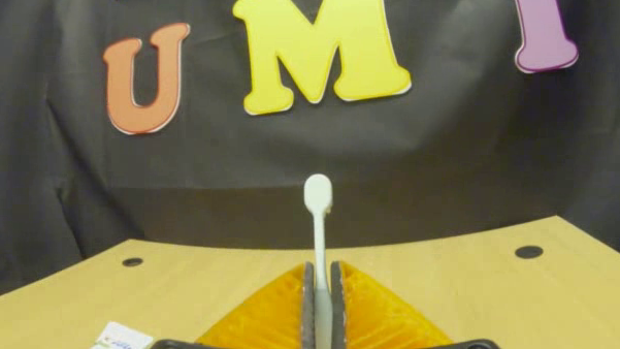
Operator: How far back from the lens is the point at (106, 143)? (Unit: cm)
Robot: ~74.8 cm
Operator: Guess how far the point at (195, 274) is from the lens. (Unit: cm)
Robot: ~61.1 cm
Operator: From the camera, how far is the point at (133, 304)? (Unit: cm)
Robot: ~49.0 cm
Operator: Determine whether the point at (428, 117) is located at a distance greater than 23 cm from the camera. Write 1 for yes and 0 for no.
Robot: 1
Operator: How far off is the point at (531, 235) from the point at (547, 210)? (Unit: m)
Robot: ~0.096 m
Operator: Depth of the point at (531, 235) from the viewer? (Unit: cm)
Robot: ~53.7 cm
